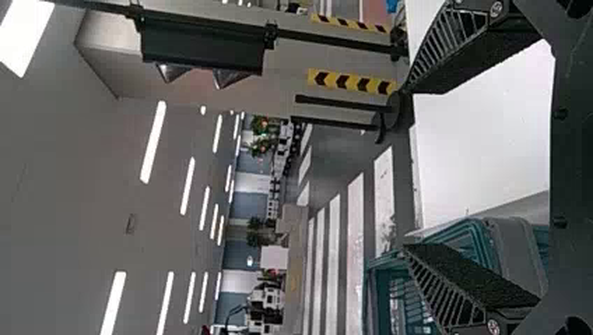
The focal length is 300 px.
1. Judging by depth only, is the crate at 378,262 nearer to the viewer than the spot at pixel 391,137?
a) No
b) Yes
b
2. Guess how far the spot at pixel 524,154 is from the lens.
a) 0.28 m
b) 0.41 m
b
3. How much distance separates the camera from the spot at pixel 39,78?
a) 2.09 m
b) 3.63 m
a
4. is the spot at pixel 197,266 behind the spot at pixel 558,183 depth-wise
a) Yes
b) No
a
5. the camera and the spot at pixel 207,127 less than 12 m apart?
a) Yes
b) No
a
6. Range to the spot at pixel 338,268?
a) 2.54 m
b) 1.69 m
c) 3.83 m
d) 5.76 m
c
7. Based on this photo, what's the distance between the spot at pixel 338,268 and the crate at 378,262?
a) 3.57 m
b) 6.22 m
a
